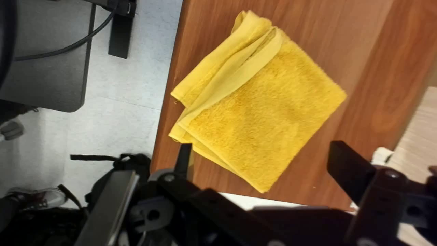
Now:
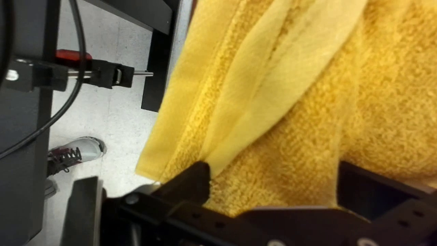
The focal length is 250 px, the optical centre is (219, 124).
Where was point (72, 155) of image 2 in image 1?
hidden
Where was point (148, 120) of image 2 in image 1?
[115, 66]
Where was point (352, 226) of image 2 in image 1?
on the gripper
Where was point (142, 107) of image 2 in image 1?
[109, 53]
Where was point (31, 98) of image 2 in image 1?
[85, 14]
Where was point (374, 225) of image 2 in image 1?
on the gripper
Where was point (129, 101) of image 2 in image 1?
[96, 47]
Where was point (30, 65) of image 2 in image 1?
out of view
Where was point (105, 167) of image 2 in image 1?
hidden
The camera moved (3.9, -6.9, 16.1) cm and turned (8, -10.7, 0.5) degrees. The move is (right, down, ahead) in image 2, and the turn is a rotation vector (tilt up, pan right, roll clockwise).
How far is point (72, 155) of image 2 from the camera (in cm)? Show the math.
Same point in image 1: hidden, so can't triangulate
Depth ≈ 90.3 cm
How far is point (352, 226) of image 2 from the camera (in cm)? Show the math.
Same point in image 1: it moves with the camera, so can't triangulate
Depth ≈ 7.5 cm
